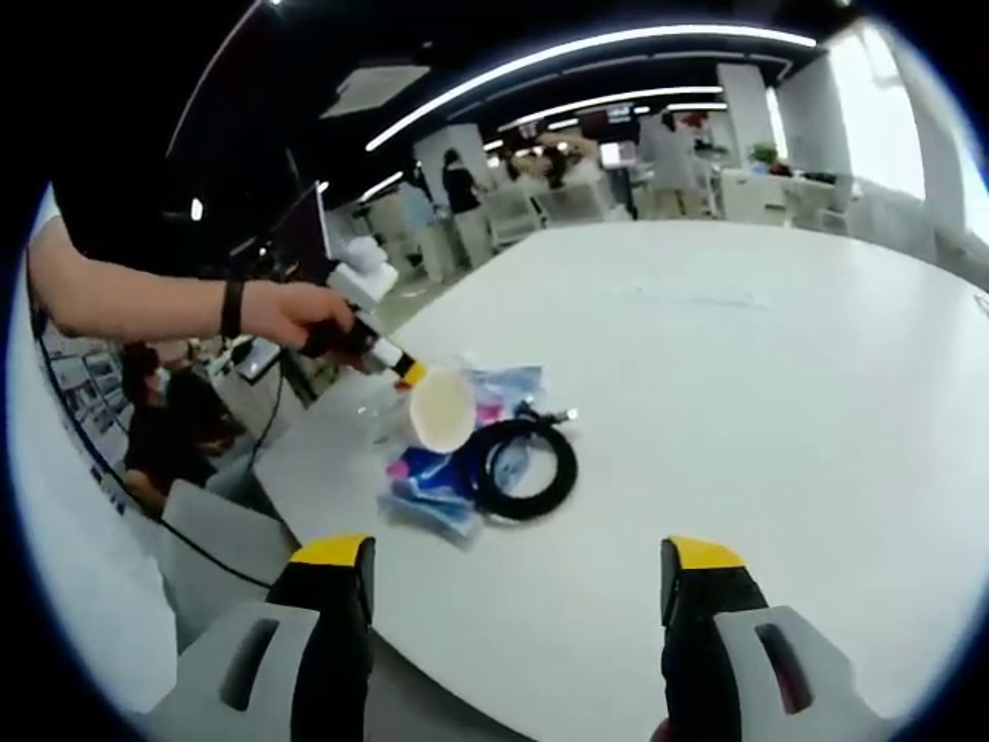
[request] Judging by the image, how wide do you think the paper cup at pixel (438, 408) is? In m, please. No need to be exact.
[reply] Best guess: 0.07 m.
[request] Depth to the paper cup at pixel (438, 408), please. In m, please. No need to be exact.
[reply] About 0.29 m.
